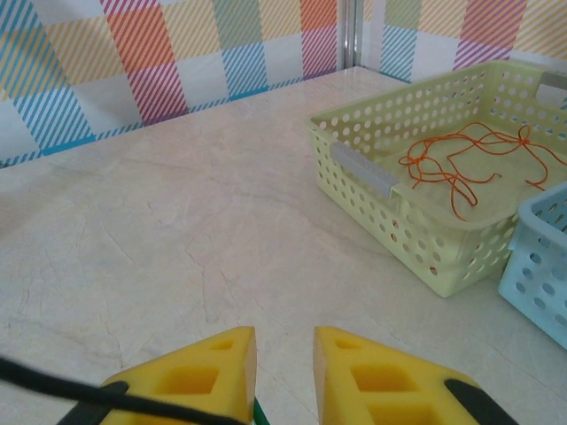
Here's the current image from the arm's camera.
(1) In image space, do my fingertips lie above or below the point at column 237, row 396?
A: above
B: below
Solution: A
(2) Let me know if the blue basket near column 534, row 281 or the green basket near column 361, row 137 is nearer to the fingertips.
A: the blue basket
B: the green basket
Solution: A
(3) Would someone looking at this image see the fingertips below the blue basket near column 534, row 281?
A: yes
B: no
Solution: A
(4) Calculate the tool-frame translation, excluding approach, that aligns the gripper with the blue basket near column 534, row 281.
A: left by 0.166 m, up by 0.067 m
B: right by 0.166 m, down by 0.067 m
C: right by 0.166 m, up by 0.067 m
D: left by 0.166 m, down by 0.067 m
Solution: B
